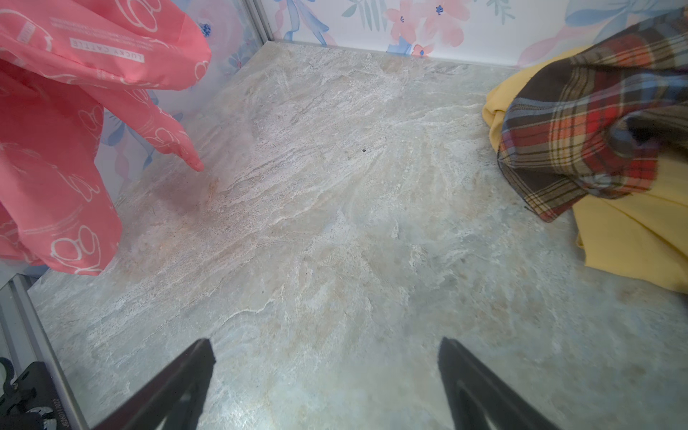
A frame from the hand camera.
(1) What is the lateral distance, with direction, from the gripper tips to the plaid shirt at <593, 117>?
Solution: Right by 23.0 centimetres.
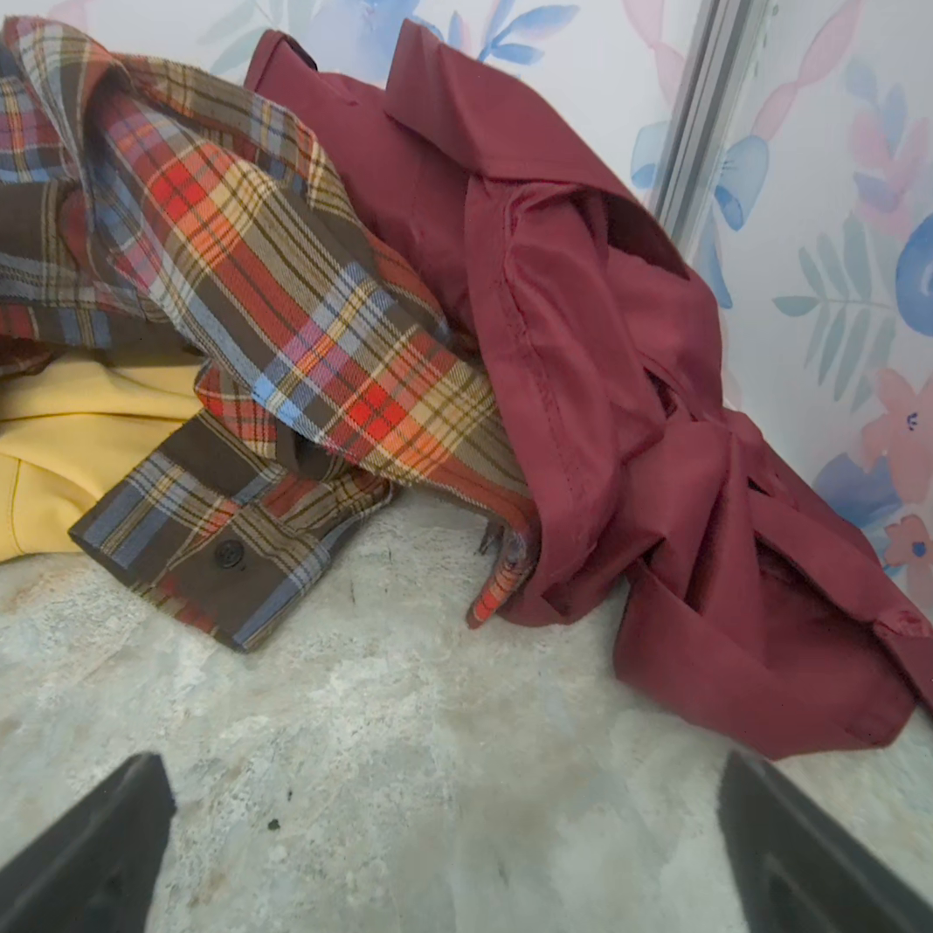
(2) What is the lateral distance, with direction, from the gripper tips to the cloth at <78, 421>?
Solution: Left by 18.5 centimetres.
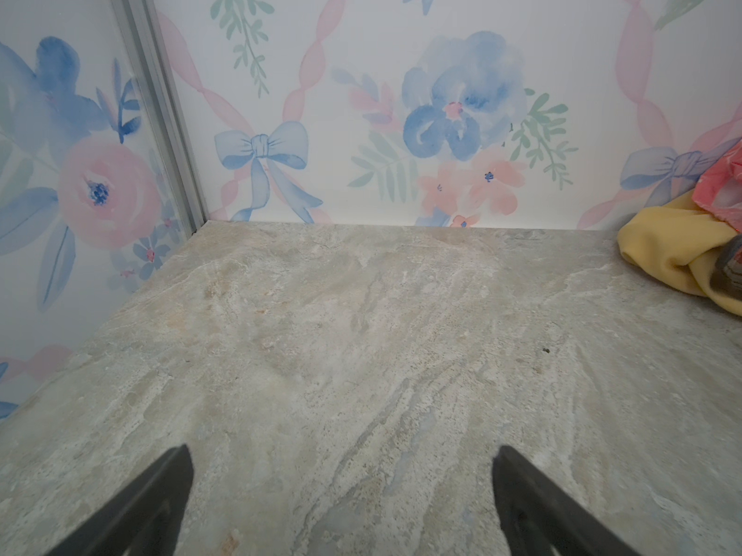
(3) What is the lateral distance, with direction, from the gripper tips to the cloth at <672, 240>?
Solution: Right by 34.3 centimetres.
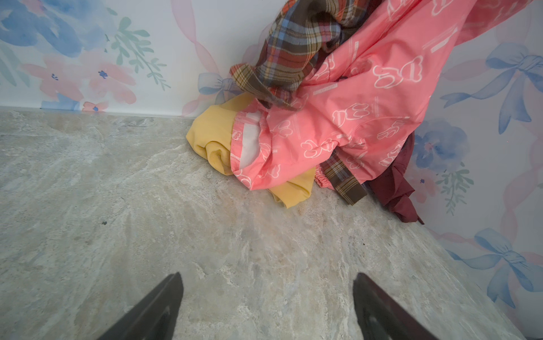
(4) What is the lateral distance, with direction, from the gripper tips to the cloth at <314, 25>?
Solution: Right by 6.5 centimetres.
